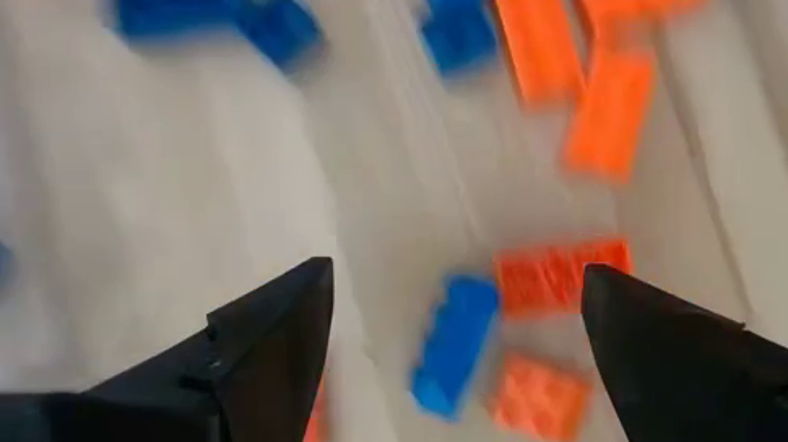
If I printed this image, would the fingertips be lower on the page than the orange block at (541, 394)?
No.
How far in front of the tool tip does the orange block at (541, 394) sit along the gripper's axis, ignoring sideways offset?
Roughly 10.3 centimetres.
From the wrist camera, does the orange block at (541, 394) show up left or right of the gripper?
Right.
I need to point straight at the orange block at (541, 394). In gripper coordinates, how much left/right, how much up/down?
Right by 4.7 centimetres, then down by 11.6 centimetres.
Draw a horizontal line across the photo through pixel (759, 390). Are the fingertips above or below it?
Above.
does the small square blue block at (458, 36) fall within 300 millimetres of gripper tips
Yes.
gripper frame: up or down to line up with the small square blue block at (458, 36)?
Up.
